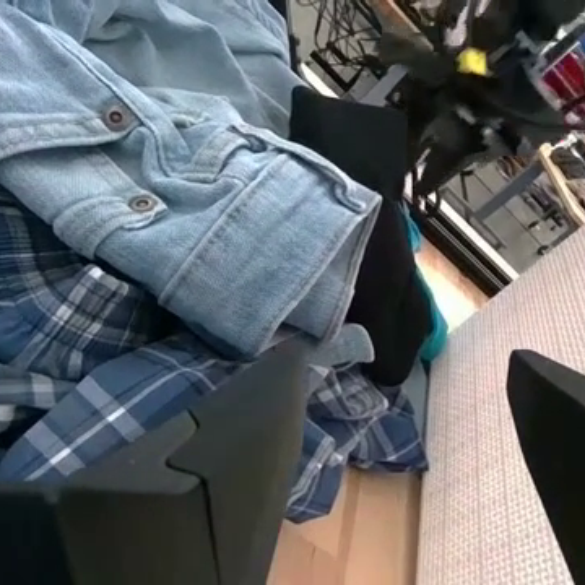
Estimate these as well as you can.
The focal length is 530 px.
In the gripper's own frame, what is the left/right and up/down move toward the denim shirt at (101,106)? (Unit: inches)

4.0 left, then 2.0 up

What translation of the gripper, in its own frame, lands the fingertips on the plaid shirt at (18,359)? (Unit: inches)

4.5 left, then 0.8 down, then 1.8 forward

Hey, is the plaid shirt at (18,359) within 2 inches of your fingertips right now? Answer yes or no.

No

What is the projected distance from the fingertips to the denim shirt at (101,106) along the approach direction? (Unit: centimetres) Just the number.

10.3

